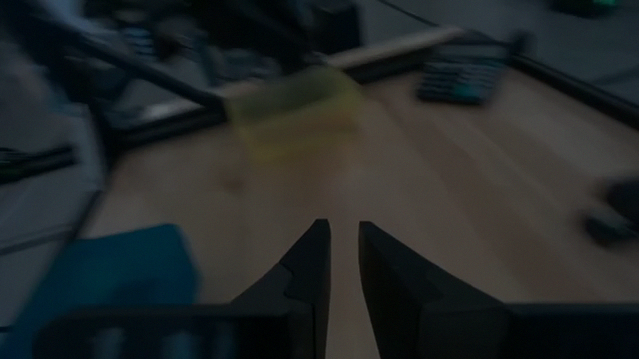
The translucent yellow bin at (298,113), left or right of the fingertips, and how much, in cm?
4.2 left
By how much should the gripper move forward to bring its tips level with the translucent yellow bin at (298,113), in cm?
37.3
